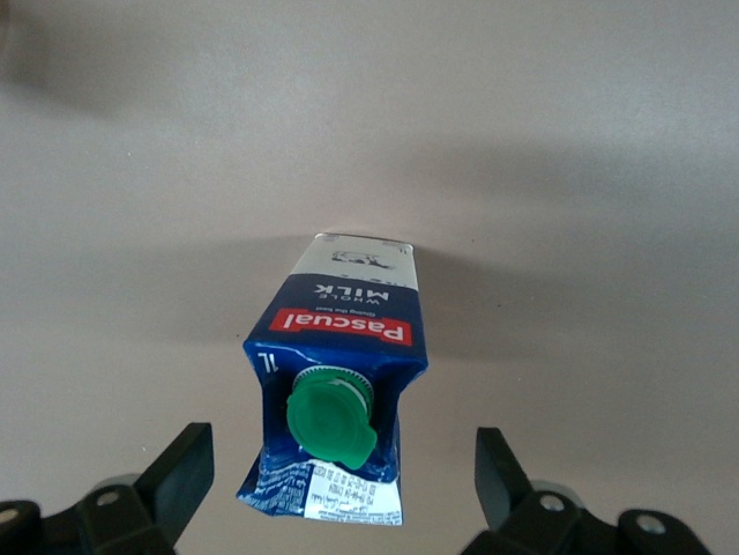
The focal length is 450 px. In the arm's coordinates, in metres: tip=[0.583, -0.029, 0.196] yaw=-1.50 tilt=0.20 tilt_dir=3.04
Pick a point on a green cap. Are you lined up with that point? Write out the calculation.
Green cap: pixel (329, 404)
Spot straight below the gripper: (345, 451)
Error right in the image ≈ -0.004 m
Error up in the image ≈ 0.024 m
Image right, in the arm's axes = (cos(yaw), sin(yaw)) = (cos(-1.50), sin(-1.50)) = (0.071, -0.997)
Image up, in the arm's axes = (-sin(yaw), cos(yaw)) = (0.997, 0.071)
Move = error right × image right + error up × image up = -0.004 × (0.071, -0.997) + 0.024 × (0.997, 0.071) = (0.024, 0.006) m
New position = tip + move = (0.583, -0.029) + (0.024, 0.006) = (0.607, -0.023) m
Distance to move = √(0.024² + 0.006²) = 0.025 m
Lined up (within 0.02 m)? 0.025 ≥ 0.02, so no
